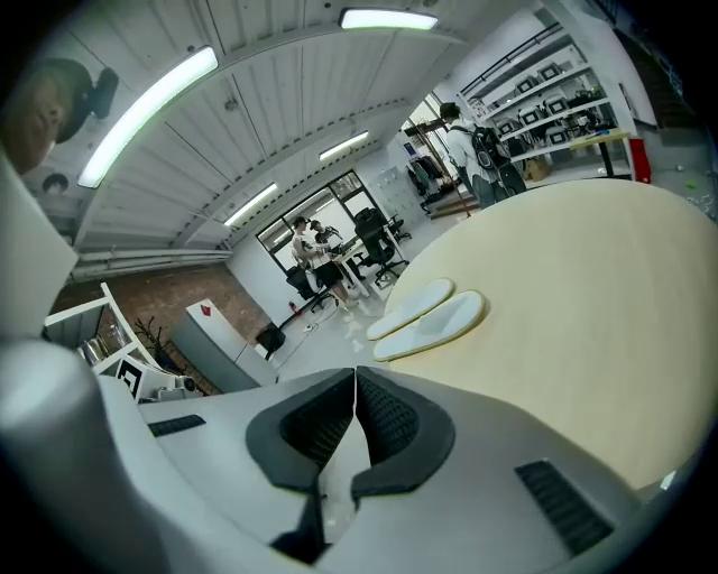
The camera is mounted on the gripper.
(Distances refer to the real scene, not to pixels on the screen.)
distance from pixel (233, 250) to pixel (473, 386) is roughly 5.41 meters
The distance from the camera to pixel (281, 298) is 4.63 meters.
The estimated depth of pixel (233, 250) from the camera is 4.13 meters.
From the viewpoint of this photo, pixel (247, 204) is 2.68 meters away.
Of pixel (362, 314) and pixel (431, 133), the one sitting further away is pixel (431, 133).
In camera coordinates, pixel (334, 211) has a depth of 4.72 meters.
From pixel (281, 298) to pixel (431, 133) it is 8.32 meters.
